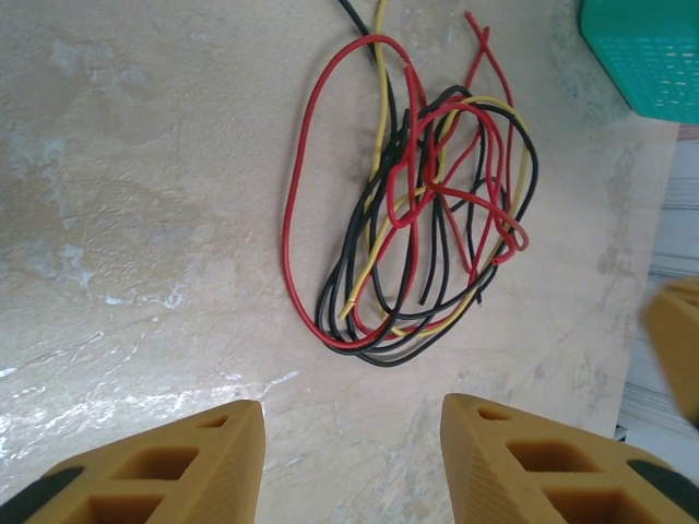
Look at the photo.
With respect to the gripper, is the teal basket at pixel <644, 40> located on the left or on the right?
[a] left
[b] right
b

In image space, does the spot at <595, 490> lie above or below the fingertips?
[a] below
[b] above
a

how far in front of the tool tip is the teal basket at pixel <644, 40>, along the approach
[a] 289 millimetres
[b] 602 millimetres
a

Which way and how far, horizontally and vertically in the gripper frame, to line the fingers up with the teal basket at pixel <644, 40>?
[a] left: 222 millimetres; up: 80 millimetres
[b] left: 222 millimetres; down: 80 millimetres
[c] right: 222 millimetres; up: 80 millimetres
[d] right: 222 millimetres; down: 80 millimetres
c

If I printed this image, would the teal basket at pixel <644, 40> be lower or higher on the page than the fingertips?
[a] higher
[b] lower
a

